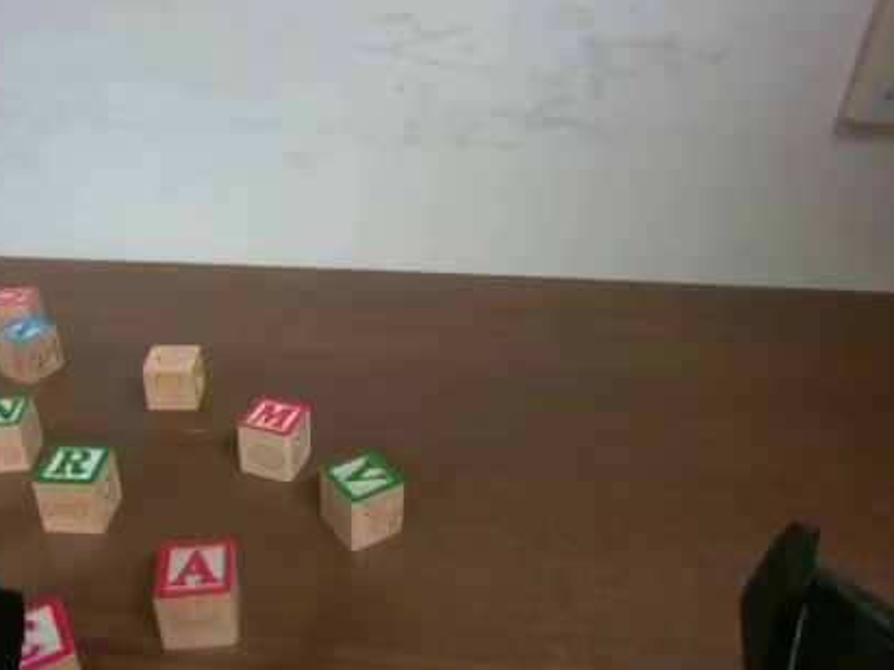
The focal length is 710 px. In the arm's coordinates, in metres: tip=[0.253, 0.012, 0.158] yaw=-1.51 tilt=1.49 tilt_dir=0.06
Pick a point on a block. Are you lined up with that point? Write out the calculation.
Block: at (194, 582)
Going straight down, the gripper lands: below the image
Offset right in the image ≈ -0.060 m
Offset up in the image ≈ 0.131 m
Image right, in the arm's axes = (cos(yaw), sin(yaw)) = (cos(-1.51), sin(-1.51)) = (0.061, -0.998)
Image up, in the arm's axes = (-sin(yaw), cos(yaw)) = (0.998, 0.061)
Move = offset right × image right + offset up × image up = -0.060 × (0.061, -0.998) + 0.131 × (0.998, 0.061) = (0.127, 0.068) m
New position = tip + move = (0.253, 0.012) + (0.127, 0.068) = (0.380, 0.080) m
Distance to move = √(0.127² + 0.068²) = 0.144 m
Lined up (within 0.02 m)? 0.144 ≥ 0.02, so no
